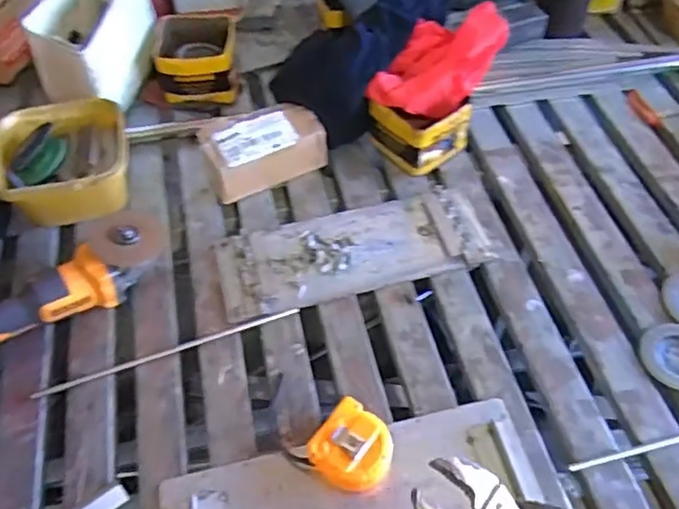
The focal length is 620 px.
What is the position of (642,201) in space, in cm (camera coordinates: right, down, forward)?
(42.8, -7.5, 86.2)

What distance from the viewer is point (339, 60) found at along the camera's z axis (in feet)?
2.822

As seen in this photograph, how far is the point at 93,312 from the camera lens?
77.1cm

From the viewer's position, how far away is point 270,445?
2.212 feet

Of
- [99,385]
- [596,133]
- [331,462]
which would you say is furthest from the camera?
[596,133]

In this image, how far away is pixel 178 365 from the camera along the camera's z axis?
0.733 meters

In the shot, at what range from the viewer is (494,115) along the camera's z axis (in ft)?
3.177

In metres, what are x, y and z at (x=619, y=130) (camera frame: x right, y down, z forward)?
(0.435, -0.192, 0.946)

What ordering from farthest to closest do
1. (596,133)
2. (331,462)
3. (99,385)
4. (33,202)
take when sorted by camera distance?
1. (596,133)
2. (33,202)
3. (99,385)
4. (331,462)

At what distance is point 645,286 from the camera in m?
0.771

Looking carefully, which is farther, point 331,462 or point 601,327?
point 601,327

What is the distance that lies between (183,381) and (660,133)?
31.43 inches

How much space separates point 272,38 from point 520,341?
704 millimetres

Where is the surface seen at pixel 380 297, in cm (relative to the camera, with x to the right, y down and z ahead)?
(5.1, 5.4, 77.2)

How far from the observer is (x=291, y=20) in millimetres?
1116

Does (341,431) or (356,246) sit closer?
(341,431)

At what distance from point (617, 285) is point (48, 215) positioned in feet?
2.441

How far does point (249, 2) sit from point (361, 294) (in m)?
0.674

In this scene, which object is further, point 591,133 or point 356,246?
point 591,133

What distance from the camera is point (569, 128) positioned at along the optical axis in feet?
3.120

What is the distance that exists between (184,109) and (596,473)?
0.777m

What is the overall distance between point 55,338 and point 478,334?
1.680ft

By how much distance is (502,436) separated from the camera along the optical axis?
0.653 m
